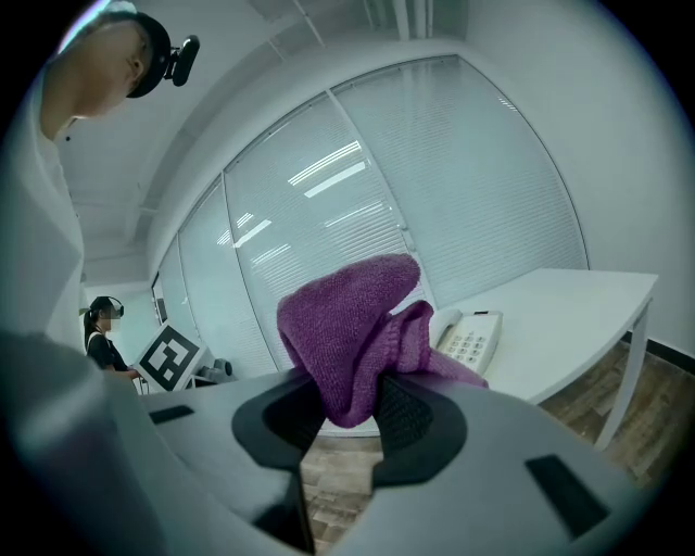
- Depth of the telephone at pixel (469,340) from the viewer? Reply in plain English.
- The telephone at pixel (469,340) has a depth from the camera of 12.1 inches.
- Am I right that the cloth at pixel (353,338) is closer to the camera than the surface at (272,177), or not?
- yes
- Determine whether the surface at (433,185) is located at a distance greater than 20 inches from the camera.
- yes
- Give me the depth of the surface at (323,288). Reply in plain English.
- From where the picture was taken, the surface at (323,288) is about 3.6 inches away.
- Depth check: is the surface at (354,420) in front of the surface at (214,219) from the camera's point of view?
- yes
- For this image, determine the depth of the surface at (255,220). Reply in plain English.
- The z-distance from the camera to the surface at (255,220) is 40.2 inches.
- distance from the cloth at pixel (353,338) to the telephone at pixel (469,340)? Reply in plain English.
- The cloth at pixel (353,338) and the telephone at pixel (469,340) are 14.5 inches apart.
